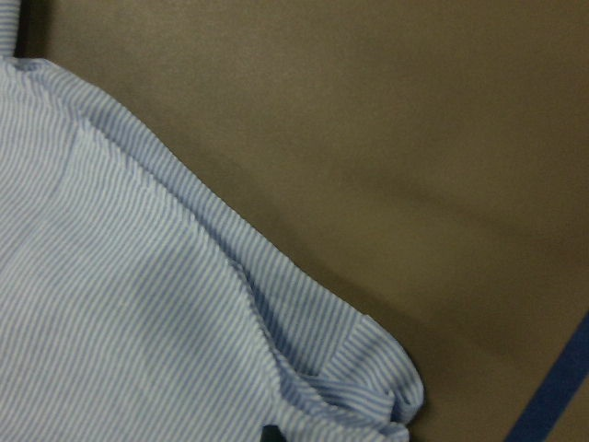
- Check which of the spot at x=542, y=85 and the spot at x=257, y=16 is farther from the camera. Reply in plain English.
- From the camera's viewpoint, the farther of the spot at x=542, y=85 and the spot at x=257, y=16 is the spot at x=257, y=16.
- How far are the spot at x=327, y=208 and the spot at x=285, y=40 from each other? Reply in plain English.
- Measured in 3D, the distance from the spot at x=327, y=208 to the spot at x=285, y=40 is 7 cm.
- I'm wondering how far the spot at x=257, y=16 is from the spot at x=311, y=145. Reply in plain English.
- From the spot at x=311, y=145 to the spot at x=257, y=16 it is 6 cm.
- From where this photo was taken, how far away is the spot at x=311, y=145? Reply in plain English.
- Relative to the camera, the spot at x=311, y=145 sits at a depth of 16 cm.
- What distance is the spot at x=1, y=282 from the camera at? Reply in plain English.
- In this image, the depth of the spot at x=1, y=282 is roughly 16 cm.
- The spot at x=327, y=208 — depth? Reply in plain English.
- The spot at x=327, y=208 has a depth from the camera of 16 cm.
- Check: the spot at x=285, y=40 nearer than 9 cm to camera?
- No.
